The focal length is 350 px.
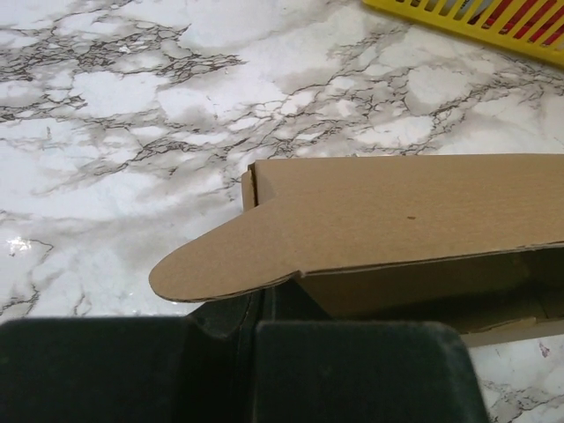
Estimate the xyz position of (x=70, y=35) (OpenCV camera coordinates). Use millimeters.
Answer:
(-162, -136, 258)

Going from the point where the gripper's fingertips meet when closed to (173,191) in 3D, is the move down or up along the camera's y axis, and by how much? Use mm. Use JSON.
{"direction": "up", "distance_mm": 34}

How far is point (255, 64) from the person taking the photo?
0.279 metres

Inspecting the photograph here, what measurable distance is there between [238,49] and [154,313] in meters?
0.214

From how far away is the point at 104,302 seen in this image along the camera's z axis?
0.193m

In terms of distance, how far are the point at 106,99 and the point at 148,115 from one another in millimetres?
32

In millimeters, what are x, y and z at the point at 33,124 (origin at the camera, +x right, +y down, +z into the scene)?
(-166, -60, 226)

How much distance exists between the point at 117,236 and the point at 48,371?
19.4 cm

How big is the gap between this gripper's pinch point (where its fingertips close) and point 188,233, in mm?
87

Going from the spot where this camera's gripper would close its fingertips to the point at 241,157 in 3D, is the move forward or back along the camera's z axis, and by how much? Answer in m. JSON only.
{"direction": "forward", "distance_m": 0.095}

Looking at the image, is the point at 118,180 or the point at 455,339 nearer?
the point at 455,339

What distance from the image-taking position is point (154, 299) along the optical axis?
0.198 m

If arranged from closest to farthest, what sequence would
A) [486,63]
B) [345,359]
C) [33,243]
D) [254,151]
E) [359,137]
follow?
[345,359], [33,243], [254,151], [359,137], [486,63]

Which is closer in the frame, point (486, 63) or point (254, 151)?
point (254, 151)

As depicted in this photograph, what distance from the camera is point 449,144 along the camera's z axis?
0.284 metres

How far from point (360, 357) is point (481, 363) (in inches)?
9.25

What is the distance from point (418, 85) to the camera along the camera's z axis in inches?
11.95

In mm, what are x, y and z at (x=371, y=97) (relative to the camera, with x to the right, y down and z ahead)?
(73, -99, 288)

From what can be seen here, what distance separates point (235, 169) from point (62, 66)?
148mm

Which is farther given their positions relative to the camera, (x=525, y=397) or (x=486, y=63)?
(x=486, y=63)

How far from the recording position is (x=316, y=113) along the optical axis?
0.889 ft

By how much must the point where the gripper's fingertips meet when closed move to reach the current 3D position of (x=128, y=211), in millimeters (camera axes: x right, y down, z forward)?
(-91, -21, 65)

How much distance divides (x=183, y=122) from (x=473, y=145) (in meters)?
0.235

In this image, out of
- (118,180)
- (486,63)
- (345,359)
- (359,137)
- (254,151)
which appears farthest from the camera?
(486,63)

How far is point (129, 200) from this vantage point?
217mm

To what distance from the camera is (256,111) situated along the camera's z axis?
261mm

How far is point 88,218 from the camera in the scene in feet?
0.684
